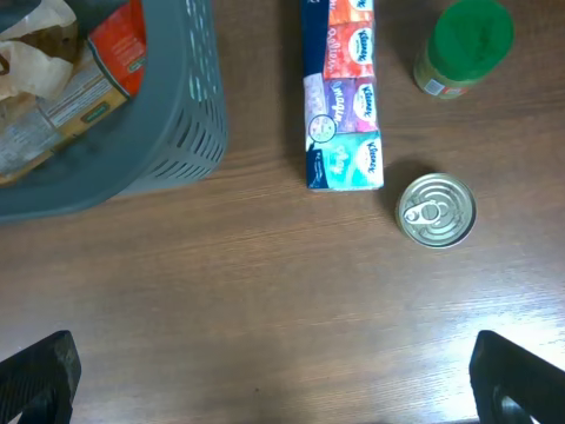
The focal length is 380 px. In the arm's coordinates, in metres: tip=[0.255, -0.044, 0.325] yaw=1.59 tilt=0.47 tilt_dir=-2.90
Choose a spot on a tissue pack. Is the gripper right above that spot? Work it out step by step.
Tissue pack: pixel (341, 94)
Going straight down, the gripper lands at: (310, 250)
Error right in the picture ≈ 0.031 m
Error up in the picture ≈ 0.155 m
Picture right, in the arm's axes = (cos(yaw), sin(yaw)) = (cos(1.59), sin(1.59)) = (-0.019, 1.000)
Picture up, in the arm's axes = (-sin(yaw), cos(yaw)) = (-1.000, -0.019)
Move = error right × picture right + error up × picture up = 0.031 × (-0.019, 1.000) + 0.155 × (-1.000, -0.019) = (-0.156, 0.028) m
Target = tip + move = (0.255, -0.044) + (-0.156, 0.028) = (0.099, -0.016) m
Length of the move = √((-0.156)² + 0.028²) = 0.158 m
Lined up (within 0.02 m)? 0.158 ≥ 0.02, so no
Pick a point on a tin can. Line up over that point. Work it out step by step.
Tin can: pixel (436, 210)
Going straight down, the gripper lands at: (310, 250)
Error right in the picture ≈ 0.127 m
Error up in the picture ≈ 0.045 m
Picture right, in the arm's axes = (cos(yaw), sin(yaw)) = (cos(1.59), sin(1.59)) = (-0.019, 1.000)
Picture up, in the arm's axes = (-sin(yaw), cos(yaw)) = (-1.000, -0.019)
Move = error right × picture right + error up × picture up = 0.127 × (-0.019, 1.000) + 0.045 × (-1.000, -0.019) = (-0.047, 0.126) m
Target = tip + move = (0.255, -0.044) + (-0.047, 0.126) = (0.208, 0.082) m
Length of the move = √((-0.047)² + 0.126²) = 0.134 m
Already lined up (within 0.02 m)? 0.134 ≥ 0.02, so no
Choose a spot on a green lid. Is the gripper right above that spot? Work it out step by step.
Green lid: pixel (467, 48)
Going straight down, the gripper lands at: (310, 250)
Error right in the picture ≈ 0.139 m
Error up in the picture ≈ 0.184 m
Picture right, in the arm's axes = (cos(yaw), sin(yaw)) = (cos(1.59), sin(1.59)) = (-0.019, 1.000)
Picture up, in the arm's axes = (-sin(yaw), cos(yaw)) = (-1.000, -0.019)
Move = error right × picture right + error up × picture up = 0.139 × (-0.019, 1.000) + 0.184 × (-1.000, -0.019) = (-0.187, 0.136) m
Target = tip + move = (0.255, -0.044) + (-0.187, 0.136) = (0.068, 0.092) m
Length of the move = √((-0.187)² + 0.136²) = 0.231 m
Lined up (within 0.02 m)? 0.231 ≥ 0.02, so no
